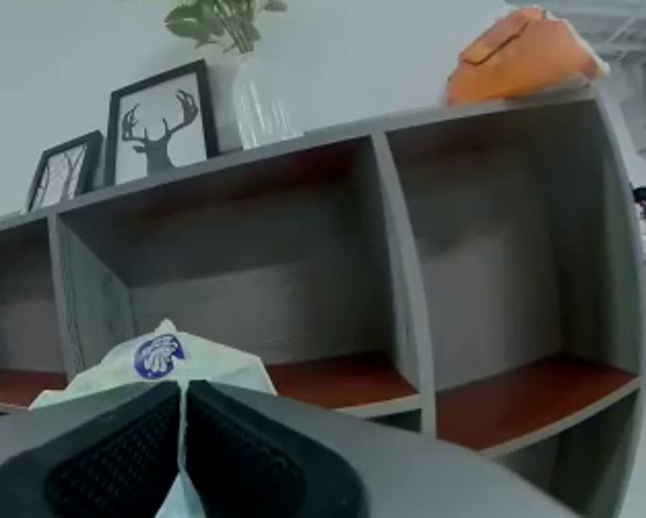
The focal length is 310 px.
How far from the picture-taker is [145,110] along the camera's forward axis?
1.123 ft

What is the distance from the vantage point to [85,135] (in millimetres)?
345

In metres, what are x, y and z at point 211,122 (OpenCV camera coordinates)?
(-0.123, -0.163, 0.332)

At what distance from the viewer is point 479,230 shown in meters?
0.397

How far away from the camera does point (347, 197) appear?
0.383 metres

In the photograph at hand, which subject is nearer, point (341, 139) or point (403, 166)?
point (341, 139)

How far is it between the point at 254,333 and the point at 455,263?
0.251m

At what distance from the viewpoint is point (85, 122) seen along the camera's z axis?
0.354m

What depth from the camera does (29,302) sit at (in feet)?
1.089

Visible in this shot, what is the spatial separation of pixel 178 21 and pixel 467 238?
16.19 inches

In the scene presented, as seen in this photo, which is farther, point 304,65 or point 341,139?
point 304,65

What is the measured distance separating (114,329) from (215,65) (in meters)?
0.387

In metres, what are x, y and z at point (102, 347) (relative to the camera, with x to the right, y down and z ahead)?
(-0.228, 0.105, 0.274)

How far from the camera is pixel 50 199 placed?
0.298 metres

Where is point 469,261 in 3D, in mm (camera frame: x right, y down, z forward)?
(177, 4, 395)

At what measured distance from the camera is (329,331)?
0.378 meters

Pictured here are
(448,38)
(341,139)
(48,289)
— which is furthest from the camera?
(448,38)

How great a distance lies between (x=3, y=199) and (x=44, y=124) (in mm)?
157

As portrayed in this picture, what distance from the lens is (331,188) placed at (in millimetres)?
382

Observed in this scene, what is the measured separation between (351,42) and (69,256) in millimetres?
455

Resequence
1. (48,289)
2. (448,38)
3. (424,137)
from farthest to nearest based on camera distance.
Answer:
1. (448,38)
2. (48,289)
3. (424,137)

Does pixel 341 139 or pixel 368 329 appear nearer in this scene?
pixel 341 139

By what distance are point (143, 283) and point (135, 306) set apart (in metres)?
0.034
